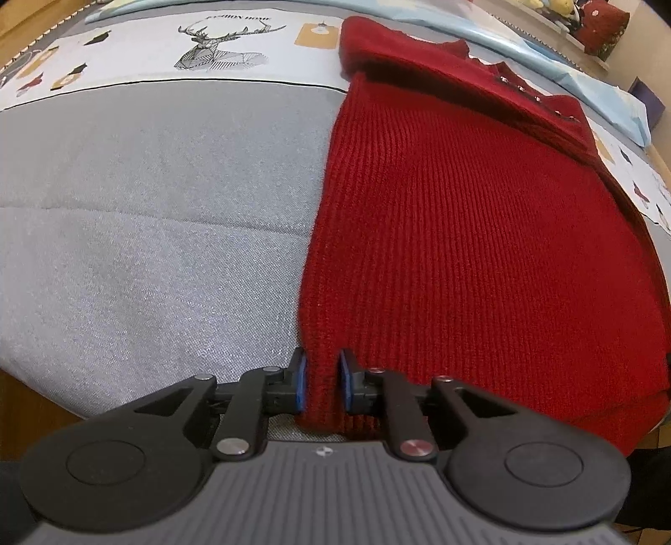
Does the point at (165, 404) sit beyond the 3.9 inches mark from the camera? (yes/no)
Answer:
no
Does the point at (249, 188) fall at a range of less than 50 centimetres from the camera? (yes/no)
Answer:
yes
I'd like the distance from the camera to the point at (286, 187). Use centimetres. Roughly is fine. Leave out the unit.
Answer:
23
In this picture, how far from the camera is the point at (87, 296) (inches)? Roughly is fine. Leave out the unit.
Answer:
6
